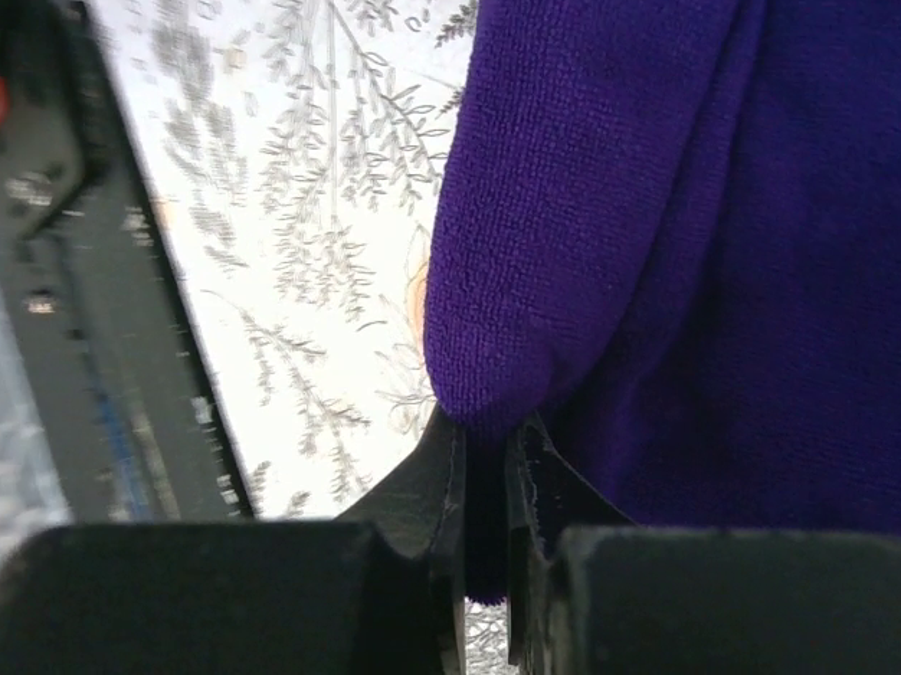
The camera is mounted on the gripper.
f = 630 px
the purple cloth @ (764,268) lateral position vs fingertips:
right: 6 cm
